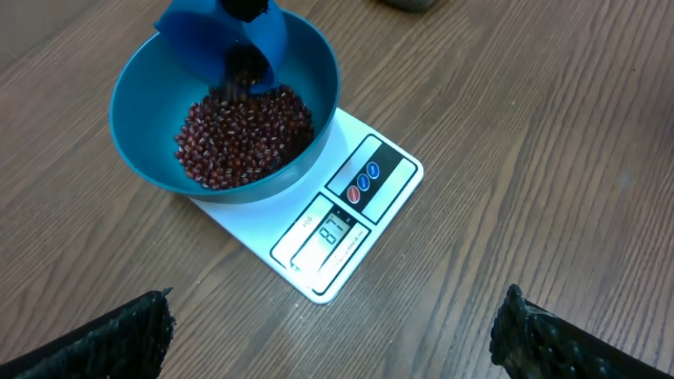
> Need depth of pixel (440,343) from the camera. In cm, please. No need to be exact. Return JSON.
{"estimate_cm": 26}
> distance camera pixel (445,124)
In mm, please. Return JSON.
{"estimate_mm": 340}
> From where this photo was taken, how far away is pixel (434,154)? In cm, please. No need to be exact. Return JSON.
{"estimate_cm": 33}
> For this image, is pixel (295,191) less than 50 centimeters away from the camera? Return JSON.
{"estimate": true}
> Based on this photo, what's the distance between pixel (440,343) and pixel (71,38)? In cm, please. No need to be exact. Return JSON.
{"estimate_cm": 54}
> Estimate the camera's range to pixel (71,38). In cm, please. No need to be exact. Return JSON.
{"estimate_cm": 42}
